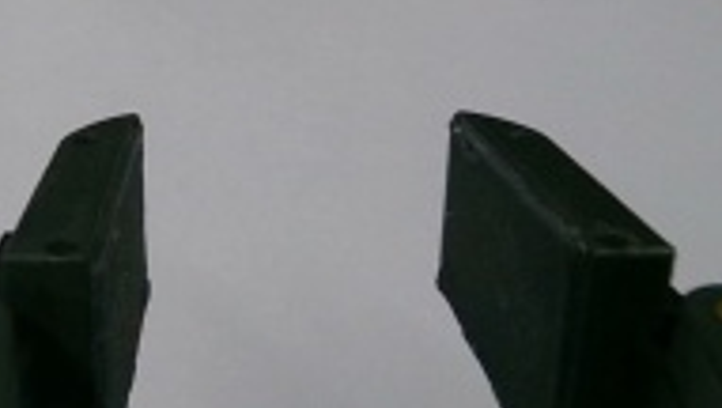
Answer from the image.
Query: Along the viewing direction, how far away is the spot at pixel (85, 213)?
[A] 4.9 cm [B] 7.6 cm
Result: B
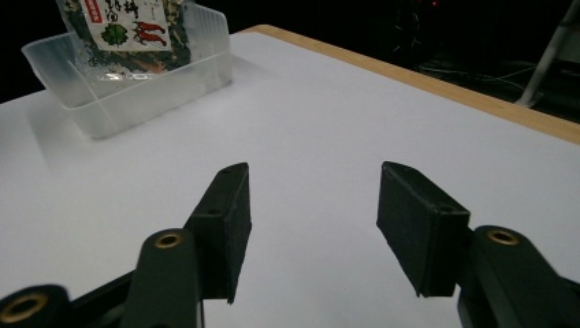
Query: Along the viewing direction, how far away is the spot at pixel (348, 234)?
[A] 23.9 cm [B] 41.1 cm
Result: A
